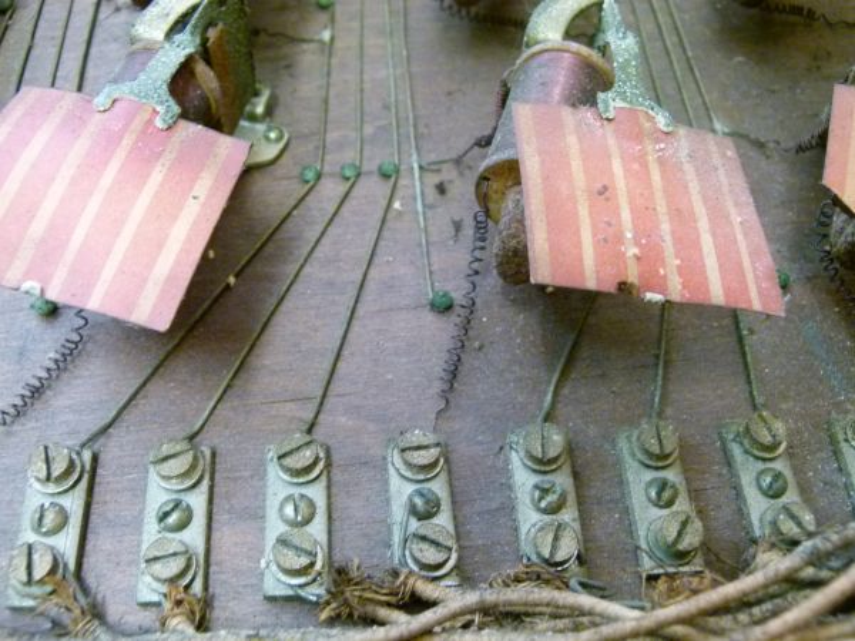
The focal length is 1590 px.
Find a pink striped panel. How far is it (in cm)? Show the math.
Pixel: (640, 210)
Endpoints: (517, 147), (777, 278)
Size in pixels = √((777 - 517)² + (278 - 147)²) = 291 px
Physical size ≈ 6.2 cm
Depth = focal length · physical size / size in pixels = 1590 · 6.2 / 291 = 33.9 cm
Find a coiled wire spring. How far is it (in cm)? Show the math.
Pixel: (465, 312)
Endpoints: (433, 423), (485, 212)
Size in pixels = √((485 - 433)² + (423 - 212)²) = 217 px
Physical size ≈ 5.0 cm
Depth = focal length · physical size / size in pixels = 1590 · 5.0 / 217 = 36.6 cm
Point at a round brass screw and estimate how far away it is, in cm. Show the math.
Pixel: (676, 537)
Endpoints: (653, 549), (701, 524)
Size in pixels = √((701 - 653)² + (549 - 524)²) = 54 px
Physical size ≈ 1.1 cm
Depth = focal length · physical size / size in pixels = 1590 · 1.1 / 54 = 32.4 cm
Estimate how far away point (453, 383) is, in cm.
35.5
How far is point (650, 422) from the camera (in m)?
0.348
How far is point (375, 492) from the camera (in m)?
0.342
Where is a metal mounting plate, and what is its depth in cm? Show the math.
Pixel: (66, 533)
Endpoints: (20, 608), (90, 450)
Size in pixels = √((90 - 20)² + (608 - 450)²) = 173 px
Physical size ≈ 3.6 cm
Depth = focal length · physical size / size in pixels = 1590 · 3.6 / 173 = 33.1 cm
